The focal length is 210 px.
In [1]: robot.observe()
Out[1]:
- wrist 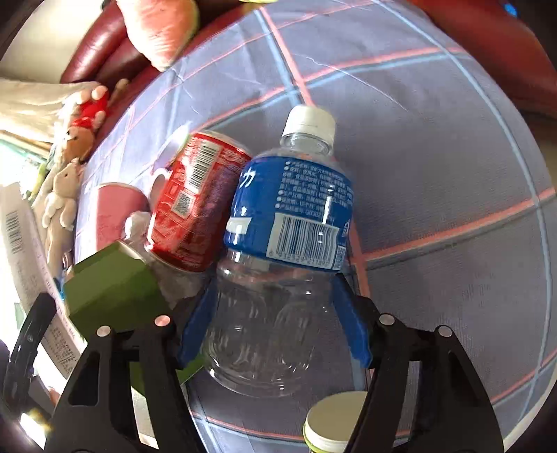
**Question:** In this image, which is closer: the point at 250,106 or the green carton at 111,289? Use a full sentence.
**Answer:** The point at 250,106 and the green carton at 111,289 differ in depth, and the closer of them is the green carton at 111,289.

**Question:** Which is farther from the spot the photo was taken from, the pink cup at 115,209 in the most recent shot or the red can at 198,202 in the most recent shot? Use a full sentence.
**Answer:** Out of the pink cup at 115,209 in the most recent shot and the red can at 198,202 in the most recent shot, the one further from the camera is the pink cup.

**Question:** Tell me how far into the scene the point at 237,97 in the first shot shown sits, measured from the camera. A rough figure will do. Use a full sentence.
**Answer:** The camera is separated from the point at 237,97 in the first shot shown by 8 inches.

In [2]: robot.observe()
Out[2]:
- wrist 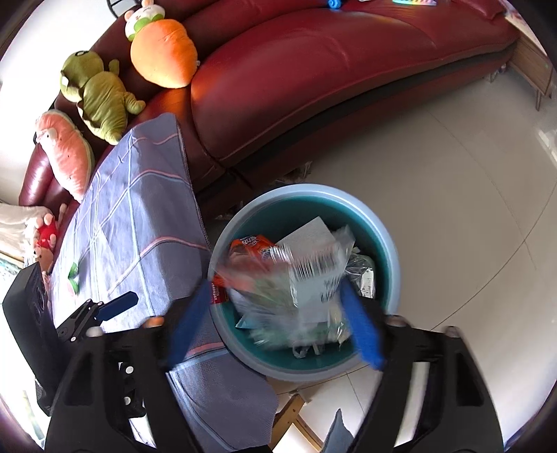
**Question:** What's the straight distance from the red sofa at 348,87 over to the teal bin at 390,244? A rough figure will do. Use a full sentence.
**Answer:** Going straight from the red sofa at 348,87 to the teal bin at 390,244 covers 16 inches.

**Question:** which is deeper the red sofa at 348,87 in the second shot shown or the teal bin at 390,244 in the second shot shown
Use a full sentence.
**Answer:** Given the red sofa at 348,87 in the second shot shown and the teal bin at 390,244 in the second shot shown, the farther one from the lens is the red sofa.

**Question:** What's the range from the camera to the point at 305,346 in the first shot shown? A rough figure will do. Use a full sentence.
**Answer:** Along the camera's viewing axis, the point at 305,346 in the first shot shown is 4 inches out.

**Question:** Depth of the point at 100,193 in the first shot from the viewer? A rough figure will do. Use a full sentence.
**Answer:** The point at 100,193 in the first shot has a depth from the camera of 7 inches.

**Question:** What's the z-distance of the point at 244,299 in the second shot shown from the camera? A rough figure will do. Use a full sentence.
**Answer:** The camera sees the point at 244,299 in the second shot shown at a depth of 9 inches.

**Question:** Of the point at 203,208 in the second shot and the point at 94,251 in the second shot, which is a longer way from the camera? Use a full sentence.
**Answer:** Of the two, the point at 203,208 in the second shot and the point at 94,251 in the second shot, the farther is the point at 203,208 in the second shot.

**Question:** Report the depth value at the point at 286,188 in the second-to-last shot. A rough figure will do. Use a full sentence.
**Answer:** The distance between the lens and the point at 286,188 in the second-to-last shot is 4 inches.

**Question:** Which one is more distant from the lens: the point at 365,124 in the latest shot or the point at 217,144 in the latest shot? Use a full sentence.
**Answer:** Looking at the point at 365,124 in the latest shot and the point at 217,144 in the latest shot, the one further back is the point at 365,124 in the latest shot.

